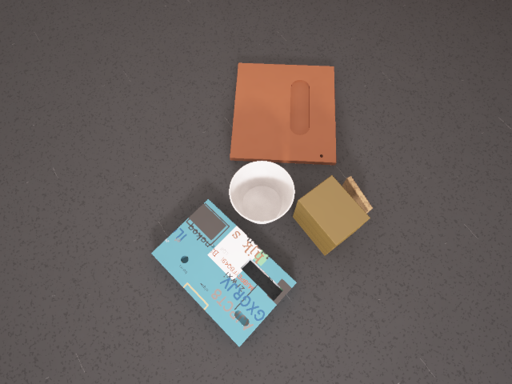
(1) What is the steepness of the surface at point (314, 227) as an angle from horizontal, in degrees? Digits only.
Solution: 90
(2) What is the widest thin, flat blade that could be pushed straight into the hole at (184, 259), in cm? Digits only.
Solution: 1
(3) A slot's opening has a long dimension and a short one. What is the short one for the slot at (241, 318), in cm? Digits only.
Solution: 1
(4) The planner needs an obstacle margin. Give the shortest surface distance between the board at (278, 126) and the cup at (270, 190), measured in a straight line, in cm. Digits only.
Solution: 3
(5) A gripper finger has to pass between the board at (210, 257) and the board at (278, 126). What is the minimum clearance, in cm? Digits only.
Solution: 7
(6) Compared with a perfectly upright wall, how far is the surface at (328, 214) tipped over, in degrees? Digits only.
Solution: 90
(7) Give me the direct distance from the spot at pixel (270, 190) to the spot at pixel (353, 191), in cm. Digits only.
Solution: 11
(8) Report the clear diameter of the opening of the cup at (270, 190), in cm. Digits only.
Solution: 8
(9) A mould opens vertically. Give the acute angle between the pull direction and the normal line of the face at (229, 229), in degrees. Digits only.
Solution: 0
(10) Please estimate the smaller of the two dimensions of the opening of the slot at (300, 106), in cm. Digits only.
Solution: 3
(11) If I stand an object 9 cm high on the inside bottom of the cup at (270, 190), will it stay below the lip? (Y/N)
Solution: N
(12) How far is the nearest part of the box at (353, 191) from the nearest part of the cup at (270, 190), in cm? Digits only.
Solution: 8
